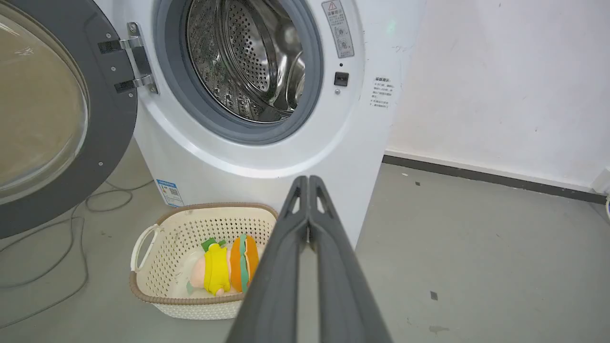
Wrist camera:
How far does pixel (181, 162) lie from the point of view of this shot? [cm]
60

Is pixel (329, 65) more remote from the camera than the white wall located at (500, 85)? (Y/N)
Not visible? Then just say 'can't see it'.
N.

